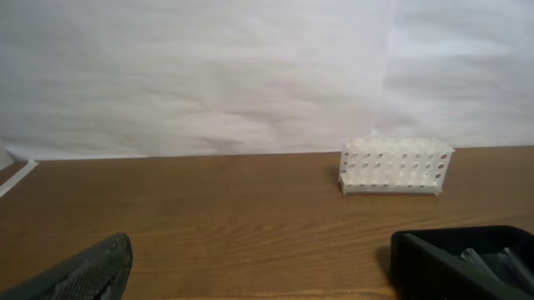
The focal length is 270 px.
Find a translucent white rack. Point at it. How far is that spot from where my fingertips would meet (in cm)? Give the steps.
Where the fingertips would meet: pixel (261, 250), depth ≈ 9.6 cm
Translucent white rack: pixel (388, 165), depth ≈ 48.0 cm
Forward = object depth − fingertip depth = 48.0 − 9.6 = 38.4 cm
Right of the fingertips ≈ 22.7 cm
Down from the fingertips ≈ -0.9 cm
Straight-line distance = √(forward² + right² + down²) = √(38.4² + 22.7² + (-0.9)²) = 44.6 cm
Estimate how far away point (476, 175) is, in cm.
55.4
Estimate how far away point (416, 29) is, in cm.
56.1
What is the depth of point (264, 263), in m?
0.360
